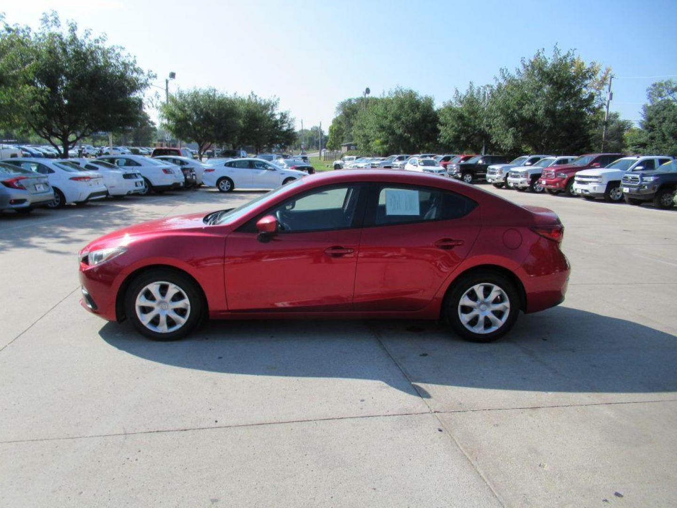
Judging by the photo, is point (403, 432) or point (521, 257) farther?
point (521, 257)

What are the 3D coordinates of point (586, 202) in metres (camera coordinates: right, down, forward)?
(9.98, -2.05, 20.86)

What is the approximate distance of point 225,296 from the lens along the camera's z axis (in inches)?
184

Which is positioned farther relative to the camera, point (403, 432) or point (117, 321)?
point (117, 321)

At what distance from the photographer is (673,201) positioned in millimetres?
18750

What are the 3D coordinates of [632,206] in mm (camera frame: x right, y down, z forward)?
(11156, -1795, 19703)

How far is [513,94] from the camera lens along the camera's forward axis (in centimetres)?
3275

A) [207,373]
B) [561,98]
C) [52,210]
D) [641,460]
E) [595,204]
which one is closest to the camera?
[641,460]

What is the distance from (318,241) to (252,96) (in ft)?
169

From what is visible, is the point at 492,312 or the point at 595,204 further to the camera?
the point at 595,204

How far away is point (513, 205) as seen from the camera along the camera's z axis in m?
5.02

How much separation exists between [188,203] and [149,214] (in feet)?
10.7

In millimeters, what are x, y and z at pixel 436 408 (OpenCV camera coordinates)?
(685, 1088, 3641)

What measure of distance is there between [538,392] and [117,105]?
2522 cm

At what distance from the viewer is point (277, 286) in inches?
183

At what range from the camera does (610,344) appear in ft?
16.3

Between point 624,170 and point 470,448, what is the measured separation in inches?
859

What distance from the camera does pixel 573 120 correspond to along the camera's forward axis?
31.5m

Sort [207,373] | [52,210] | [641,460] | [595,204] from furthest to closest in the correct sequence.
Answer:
[595,204]
[52,210]
[207,373]
[641,460]

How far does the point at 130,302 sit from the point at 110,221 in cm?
904

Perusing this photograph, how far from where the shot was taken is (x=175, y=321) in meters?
4.74

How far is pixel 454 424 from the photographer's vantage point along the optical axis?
345 centimetres

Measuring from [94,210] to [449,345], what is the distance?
13.3 metres
